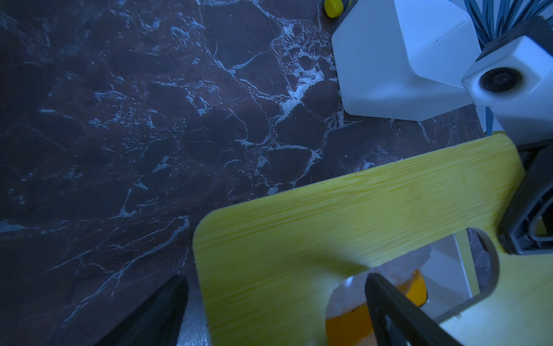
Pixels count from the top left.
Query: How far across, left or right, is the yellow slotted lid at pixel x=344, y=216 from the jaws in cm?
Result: 3.4 right
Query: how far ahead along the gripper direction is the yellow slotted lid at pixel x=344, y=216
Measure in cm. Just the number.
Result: 1.4
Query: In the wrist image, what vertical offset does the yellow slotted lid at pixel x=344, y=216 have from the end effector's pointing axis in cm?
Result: 2.7 up
